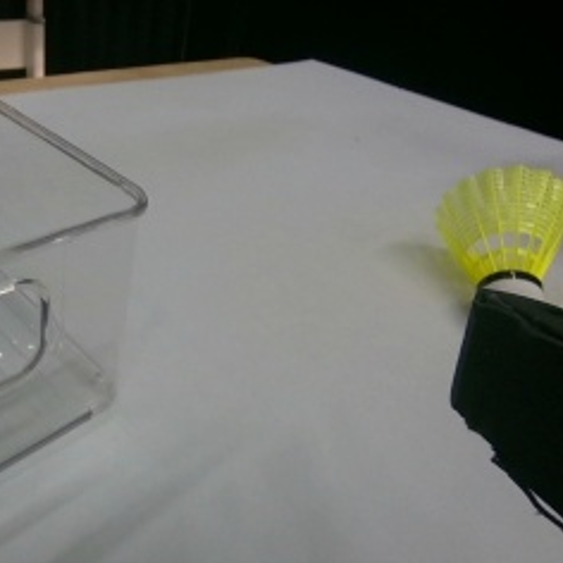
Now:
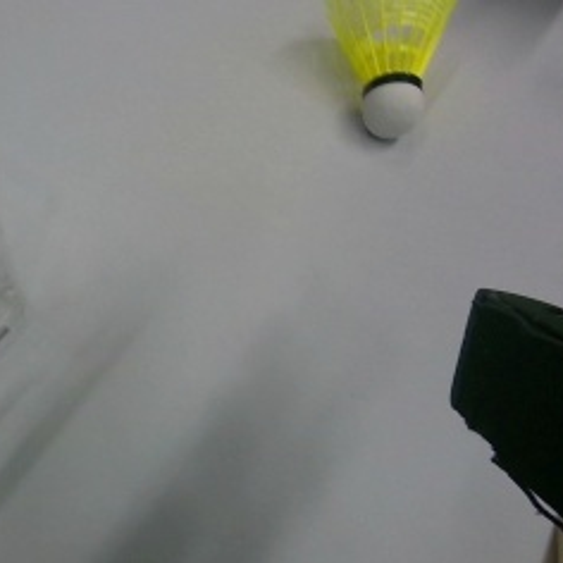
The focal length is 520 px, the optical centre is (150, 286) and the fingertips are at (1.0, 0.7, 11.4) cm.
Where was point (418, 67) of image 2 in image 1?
[537, 271]
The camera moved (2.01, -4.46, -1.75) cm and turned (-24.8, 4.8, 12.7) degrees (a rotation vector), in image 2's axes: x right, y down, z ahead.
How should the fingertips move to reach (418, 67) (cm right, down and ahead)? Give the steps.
In image 1: (537, 271)
Lens distortion: small
Without the rotation = (537, 271) rotated by (24.8, -4.8, -12.7) degrees = (485, -56)
Disparity in y = -56 - 67 = -123 px
Pixels from centre = -56 - 286 = -342 px
Depth = (focal length * move down - pixels from centre * move ahead) / disparity = (520 * (-4.46) - (-342) * (-1.75)) / (-123) = (-2319.2 - 598.5) / (-123) = -2917.7 / (-123) = 23.7 cm
Right of the camera = (x - centre x) * depth / focal length = (418 - 150) * 23.7 / 520 = 12.2 cm
Down from the camera = (y - centre y) * depth / focal length = (67 - 286) * 23.7 / 520 = -10.0 cm
Offset = (right, down, depth) - fingertips = (12.2, -10.0, 23.7) - (1.0, 0.7, 11.4) = (11.2, -10.7, 12.3) cm
Between the fingers? no
